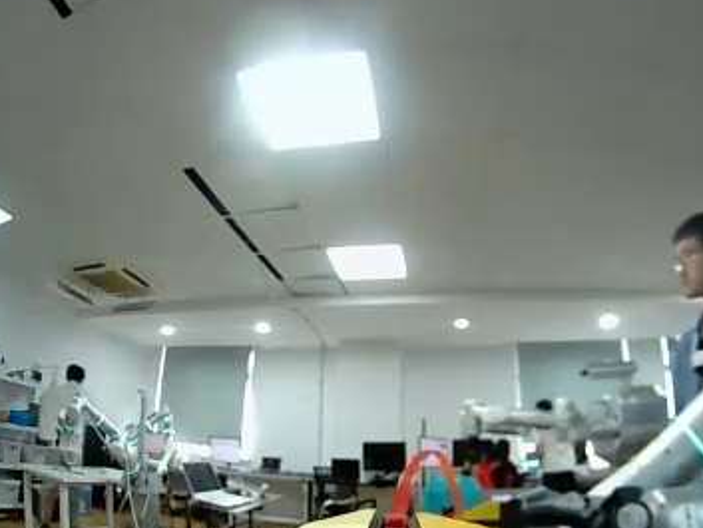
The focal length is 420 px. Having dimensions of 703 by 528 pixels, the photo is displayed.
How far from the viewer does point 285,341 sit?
5.26 meters

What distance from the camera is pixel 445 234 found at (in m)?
3.10

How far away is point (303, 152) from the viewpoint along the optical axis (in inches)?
91.62

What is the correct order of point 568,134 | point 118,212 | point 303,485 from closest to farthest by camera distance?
point 568,134 → point 118,212 → point 303,485

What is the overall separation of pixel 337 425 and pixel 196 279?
2.37m

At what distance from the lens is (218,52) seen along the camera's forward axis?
5.448ft

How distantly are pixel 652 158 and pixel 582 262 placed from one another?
152.4cm

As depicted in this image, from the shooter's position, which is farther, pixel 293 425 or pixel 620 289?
pixel 293 425

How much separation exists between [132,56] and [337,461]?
428.7 cm

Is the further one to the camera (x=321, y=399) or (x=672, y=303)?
(x=321, y=399)

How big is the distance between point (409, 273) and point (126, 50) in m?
2.92

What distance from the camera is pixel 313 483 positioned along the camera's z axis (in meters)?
4.39

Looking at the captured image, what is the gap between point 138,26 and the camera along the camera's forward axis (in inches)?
57.31

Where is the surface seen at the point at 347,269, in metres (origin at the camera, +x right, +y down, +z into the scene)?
(-0.035, 0.051, 3.659)

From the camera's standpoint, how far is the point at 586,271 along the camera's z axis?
11.586ft

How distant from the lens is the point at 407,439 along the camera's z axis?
4.57 m

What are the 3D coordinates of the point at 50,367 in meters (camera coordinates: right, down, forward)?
(-3.634, 1.027, 3.990)

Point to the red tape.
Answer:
(423,485)
